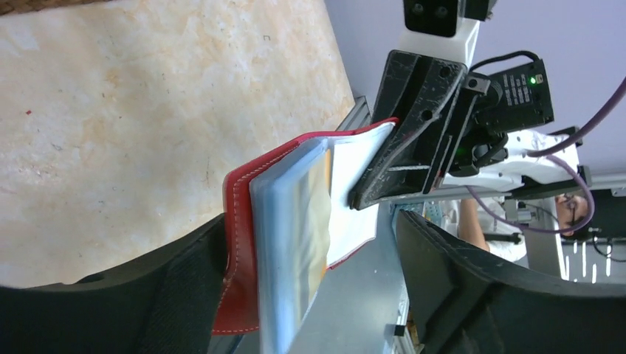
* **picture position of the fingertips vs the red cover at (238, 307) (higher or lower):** Higher
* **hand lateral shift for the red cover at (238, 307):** Left 3.4 cm
